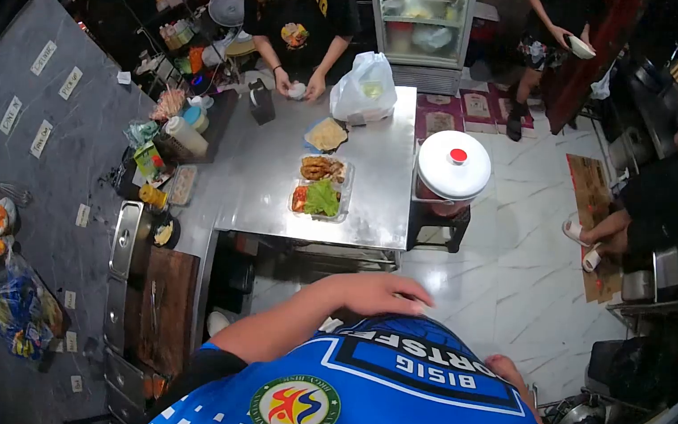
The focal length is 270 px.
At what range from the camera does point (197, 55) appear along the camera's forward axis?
1.963 m

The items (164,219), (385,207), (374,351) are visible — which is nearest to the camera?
(374,351)

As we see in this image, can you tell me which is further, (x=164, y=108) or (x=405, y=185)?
(x=164, y=108)

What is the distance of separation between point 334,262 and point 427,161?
3.193 ft

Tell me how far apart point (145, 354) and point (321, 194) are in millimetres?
931

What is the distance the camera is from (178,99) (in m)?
1.028

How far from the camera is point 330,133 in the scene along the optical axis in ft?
3.162

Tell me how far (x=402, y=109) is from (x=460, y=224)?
0.558 meters

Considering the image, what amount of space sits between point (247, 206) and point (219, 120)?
488 mm

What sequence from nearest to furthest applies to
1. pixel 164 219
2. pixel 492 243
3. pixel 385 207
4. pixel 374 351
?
pixel 374 351, pixel 385 207, pixel 164 219, pixel 492 243

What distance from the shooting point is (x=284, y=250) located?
1571mm

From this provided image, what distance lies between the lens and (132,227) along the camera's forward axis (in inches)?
33.74

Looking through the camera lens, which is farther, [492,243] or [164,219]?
[492,243]

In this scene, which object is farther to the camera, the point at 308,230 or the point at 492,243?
the point at 492,243

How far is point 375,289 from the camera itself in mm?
427

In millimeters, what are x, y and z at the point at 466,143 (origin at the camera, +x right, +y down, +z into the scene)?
(444, -250, 871)

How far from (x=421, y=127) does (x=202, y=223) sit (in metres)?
1.565

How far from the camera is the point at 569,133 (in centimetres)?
154.1

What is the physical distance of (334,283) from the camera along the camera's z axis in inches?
17.23

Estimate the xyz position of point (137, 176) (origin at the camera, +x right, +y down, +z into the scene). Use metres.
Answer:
(-0.872, -0.165, 0.934)

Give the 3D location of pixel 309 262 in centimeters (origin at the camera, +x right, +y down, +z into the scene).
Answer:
(-18.2, 30.3, 164.5)

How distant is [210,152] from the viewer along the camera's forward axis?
3.431 feet

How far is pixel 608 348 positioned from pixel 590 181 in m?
1.299
